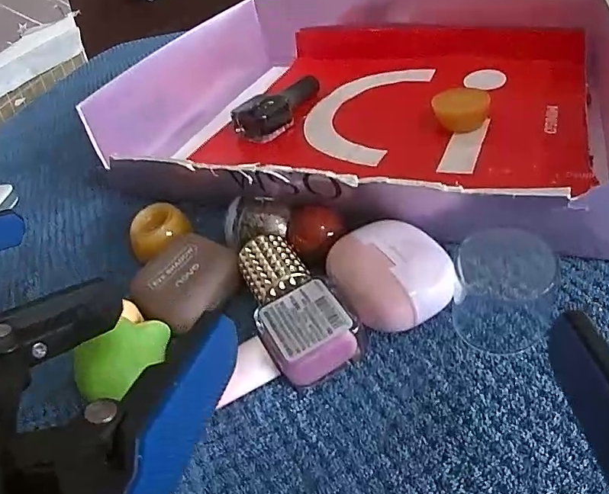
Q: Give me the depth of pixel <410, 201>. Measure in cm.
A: 19.2 cm.
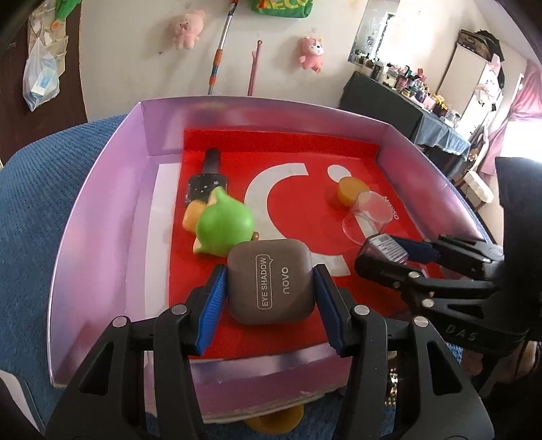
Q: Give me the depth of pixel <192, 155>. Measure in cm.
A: 20.7 cm.
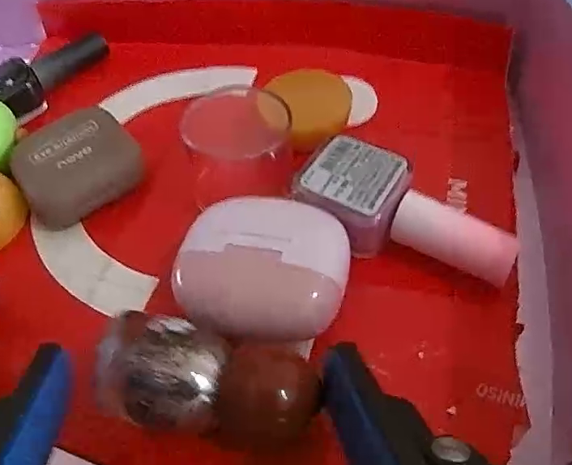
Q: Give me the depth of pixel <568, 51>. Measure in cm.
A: 15.5 cm.
